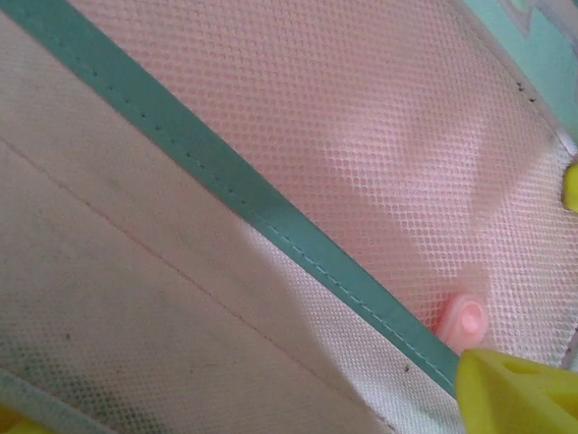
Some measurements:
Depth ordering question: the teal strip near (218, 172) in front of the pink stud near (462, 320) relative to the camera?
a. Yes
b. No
a. Yes
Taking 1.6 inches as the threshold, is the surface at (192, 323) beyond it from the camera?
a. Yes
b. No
a. Yes
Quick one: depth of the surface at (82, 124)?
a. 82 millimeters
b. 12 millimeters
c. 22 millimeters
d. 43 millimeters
a. 82 millimeters
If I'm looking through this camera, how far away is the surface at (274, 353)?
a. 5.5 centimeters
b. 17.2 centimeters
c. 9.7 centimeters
c. 9.7 centimeters
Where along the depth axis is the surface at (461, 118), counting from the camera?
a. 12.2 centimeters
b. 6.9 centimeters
a. 12.2 centimeters
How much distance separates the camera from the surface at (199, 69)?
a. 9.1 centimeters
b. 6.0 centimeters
a. 9.1 centimeters
